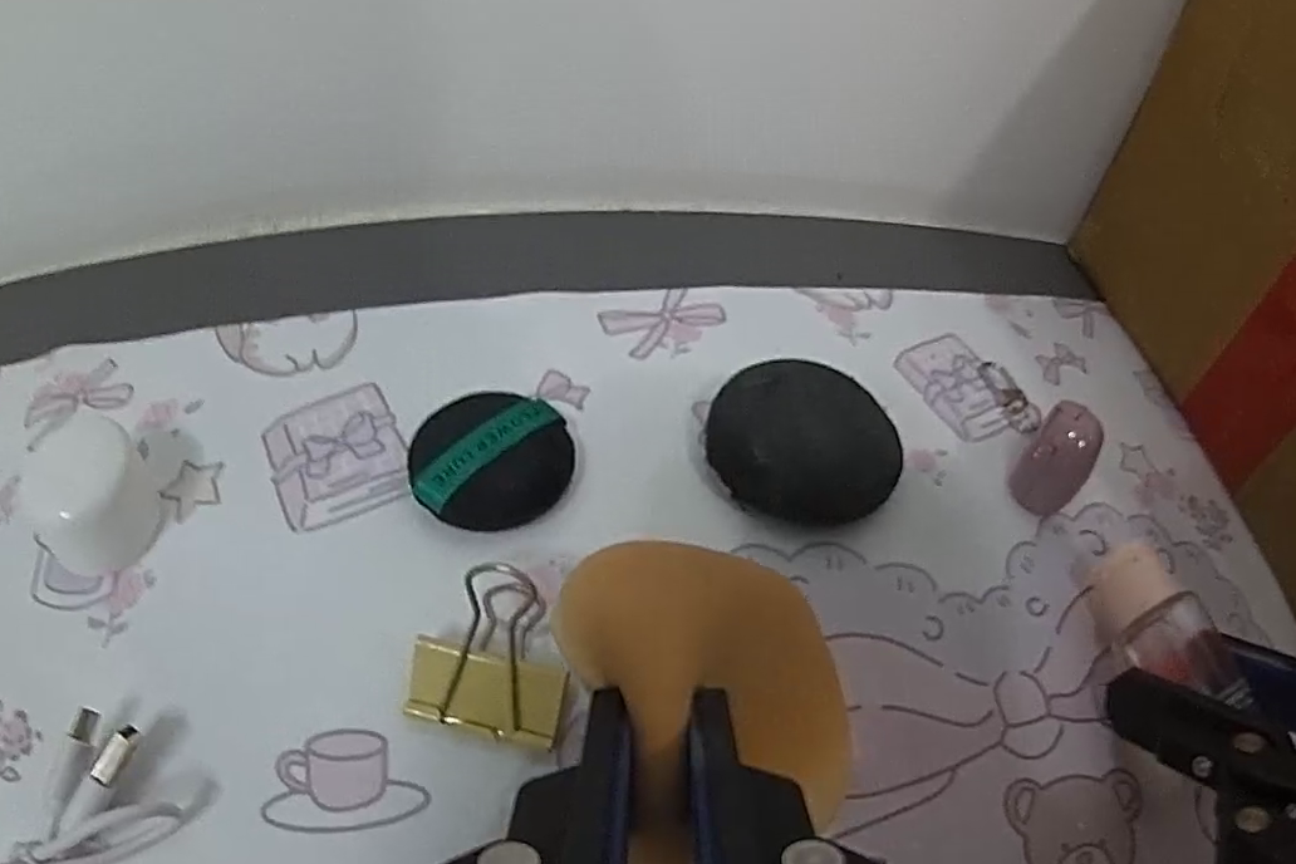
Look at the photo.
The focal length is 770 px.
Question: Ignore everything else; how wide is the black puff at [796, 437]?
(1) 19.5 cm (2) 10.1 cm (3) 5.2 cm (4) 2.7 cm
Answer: (3) 5.2 cm

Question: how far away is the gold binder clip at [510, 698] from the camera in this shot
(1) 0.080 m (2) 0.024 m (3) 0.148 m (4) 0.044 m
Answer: (3) 0.148 m

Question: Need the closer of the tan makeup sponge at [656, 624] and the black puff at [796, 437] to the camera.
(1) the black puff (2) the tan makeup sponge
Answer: (2) the tan makeup sponge

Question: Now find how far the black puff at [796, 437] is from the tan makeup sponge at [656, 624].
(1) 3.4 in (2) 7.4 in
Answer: (1) 3.4 in

